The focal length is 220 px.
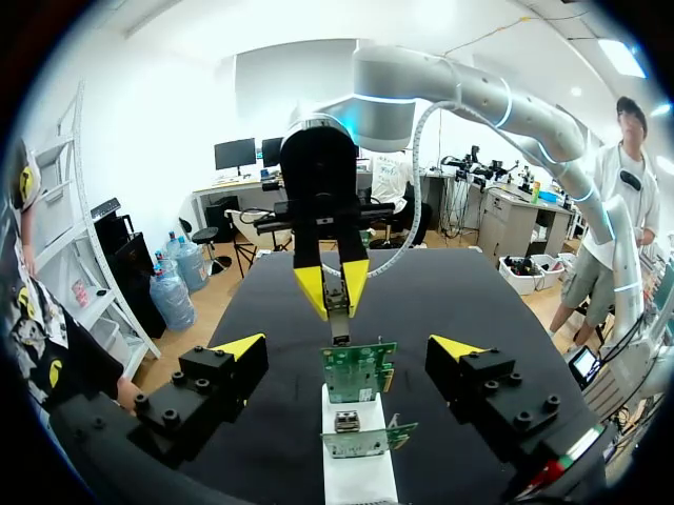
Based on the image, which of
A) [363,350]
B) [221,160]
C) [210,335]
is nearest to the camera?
[363,350]

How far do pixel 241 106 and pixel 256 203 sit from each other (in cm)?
139.1

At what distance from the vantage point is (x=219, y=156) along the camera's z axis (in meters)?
2.293

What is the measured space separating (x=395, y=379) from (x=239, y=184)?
2.371 meters

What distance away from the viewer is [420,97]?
202 mm

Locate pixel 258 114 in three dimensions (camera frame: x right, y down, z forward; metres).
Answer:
(-1.134, -1.853, 2.265)

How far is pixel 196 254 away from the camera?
157.1 centimetres

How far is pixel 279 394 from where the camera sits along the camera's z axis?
0.872 feet

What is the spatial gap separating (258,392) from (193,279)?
1.783 metres

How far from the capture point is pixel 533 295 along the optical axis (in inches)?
55.89

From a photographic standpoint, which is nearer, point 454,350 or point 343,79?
point 454,350

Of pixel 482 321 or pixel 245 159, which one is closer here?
pixel 482 321

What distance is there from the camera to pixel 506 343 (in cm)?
31.3

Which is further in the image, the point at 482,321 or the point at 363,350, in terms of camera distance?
the point at 482,321

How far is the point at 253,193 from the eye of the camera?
255.9cm

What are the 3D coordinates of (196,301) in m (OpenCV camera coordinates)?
(-1.249, 0.368, 1.516)

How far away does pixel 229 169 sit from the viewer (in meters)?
2.507

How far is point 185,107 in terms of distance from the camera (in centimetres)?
156.8

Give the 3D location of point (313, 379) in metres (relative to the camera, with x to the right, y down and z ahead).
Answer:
(-0.049, 0.182, 0.292)

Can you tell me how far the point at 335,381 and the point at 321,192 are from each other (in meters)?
0.191

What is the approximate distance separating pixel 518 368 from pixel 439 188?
2.502 m

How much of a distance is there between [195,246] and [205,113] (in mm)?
1935

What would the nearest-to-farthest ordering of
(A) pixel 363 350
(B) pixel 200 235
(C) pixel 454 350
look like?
(C) pixel 454 350 → (A) pixel 363 350 → (B) pixel 200 235
